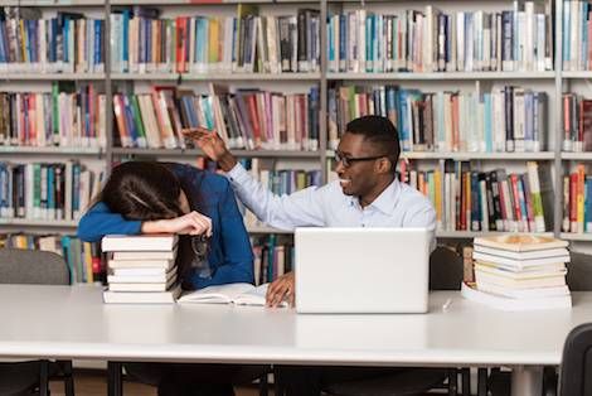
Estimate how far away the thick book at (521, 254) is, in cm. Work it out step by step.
Edges: (474, 251), (569, 254)
Actual span ≈ 25.2 cm
Apparent span = √((569 − 474)² + (254 − 251)²) = 95 px
Focal length ≈ 1520 px
Depth = focal length × actual span / apparent span = 1520 × 25.2 / 95 = 403.2 cm
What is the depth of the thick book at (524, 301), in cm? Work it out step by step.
Edges: (460, 294), (572, 304)
Actual span ≈ 29.7 cm
Apparent span = √((572 − 460)² + (304 − 294)²) = 112 px
Depth = focal length × actual span / apparent span = 1520 × 29.7 / 112 = 403.1 cm
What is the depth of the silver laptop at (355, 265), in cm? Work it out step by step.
Edges: (294, 270), (429, 270)
Actual span ≈ 33.9 cm
Apparent span = 429 − 294 = 135 px
Depth = focal length × actual span / apparent span = 1520 × 33.9 / 135 = 381.7 cm
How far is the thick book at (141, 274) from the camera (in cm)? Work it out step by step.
Edges: (106, 277), (175, 274)
Actual span ≈ 18.8 cm
Apparent span = √((175 − 106)² + (277 − 274)²) = 69 px
Depth = focal length × actual span / apparent span = 1520 × 18.8 / 69 = 414.1 cm
